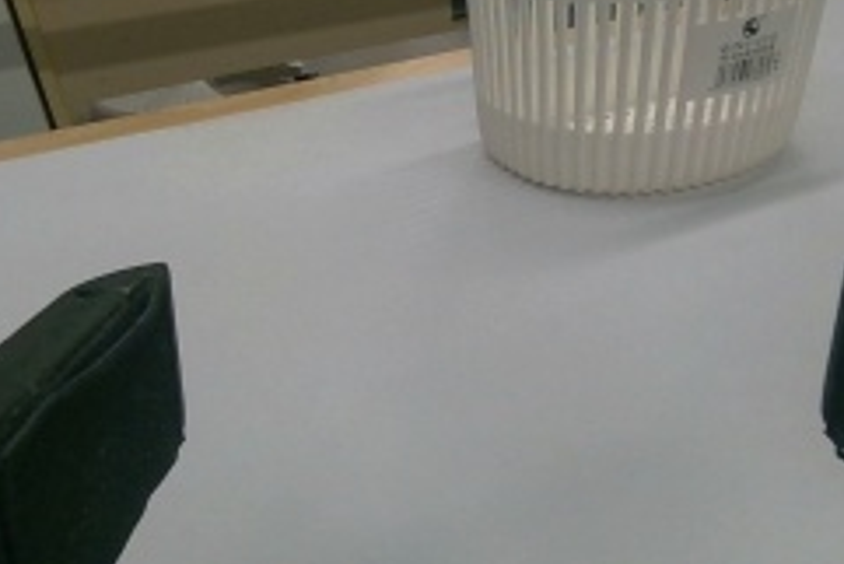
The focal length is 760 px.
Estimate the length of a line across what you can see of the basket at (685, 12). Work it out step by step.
Real size ≈ 14.0 cm
Edge pixels: (471, 12), (821, 12)
Apparent size = 821 - 471 = 350 px
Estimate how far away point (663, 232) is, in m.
0.296
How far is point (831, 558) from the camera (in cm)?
17.1
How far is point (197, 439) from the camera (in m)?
0.217
